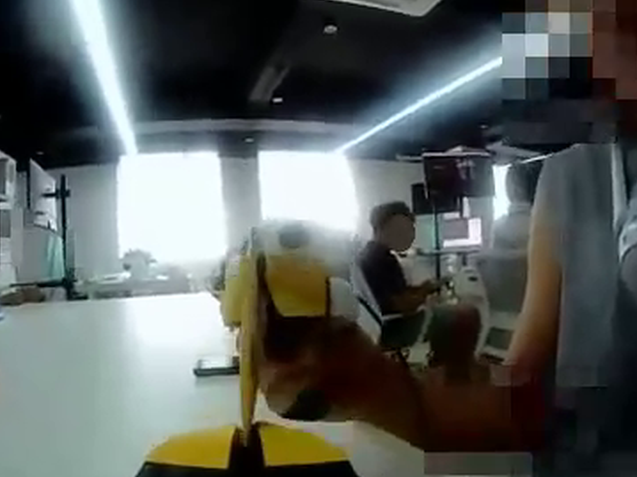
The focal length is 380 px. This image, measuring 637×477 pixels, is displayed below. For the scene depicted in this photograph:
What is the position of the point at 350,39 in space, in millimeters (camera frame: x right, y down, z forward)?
(363, -1883, 3236)

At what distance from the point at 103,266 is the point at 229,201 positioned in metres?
1.992

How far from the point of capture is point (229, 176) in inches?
204.30

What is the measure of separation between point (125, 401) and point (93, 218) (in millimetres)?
5036

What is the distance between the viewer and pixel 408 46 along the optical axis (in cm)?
337.1

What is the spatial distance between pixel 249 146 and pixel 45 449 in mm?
5340

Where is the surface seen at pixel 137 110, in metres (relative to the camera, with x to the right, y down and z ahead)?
(-2.185, -1.618, 4.086)

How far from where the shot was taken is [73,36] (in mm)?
2227

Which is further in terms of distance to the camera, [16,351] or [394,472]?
[16,351]

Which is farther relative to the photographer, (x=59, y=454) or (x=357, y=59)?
(x=357, y=59)

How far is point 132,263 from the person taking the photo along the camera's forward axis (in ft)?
10.192

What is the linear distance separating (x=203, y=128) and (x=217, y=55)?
162.3 cm

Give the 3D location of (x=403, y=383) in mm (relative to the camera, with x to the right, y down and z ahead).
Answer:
(73, 117, 286)

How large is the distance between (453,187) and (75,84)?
3646mm

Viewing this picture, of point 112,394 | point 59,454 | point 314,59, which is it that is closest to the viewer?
point 59,454

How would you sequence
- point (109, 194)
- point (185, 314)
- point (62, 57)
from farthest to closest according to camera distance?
point (109, 194)
point (62, 57)
point (185, 314)

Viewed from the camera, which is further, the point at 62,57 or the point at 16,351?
the point at 62,57

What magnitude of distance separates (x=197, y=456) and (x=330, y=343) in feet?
0.533

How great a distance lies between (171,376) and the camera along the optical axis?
549 mm

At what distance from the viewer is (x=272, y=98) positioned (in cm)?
436.9

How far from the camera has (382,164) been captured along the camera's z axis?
5.798 meters

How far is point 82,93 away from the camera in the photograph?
3.143 m

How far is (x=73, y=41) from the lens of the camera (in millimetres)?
2286
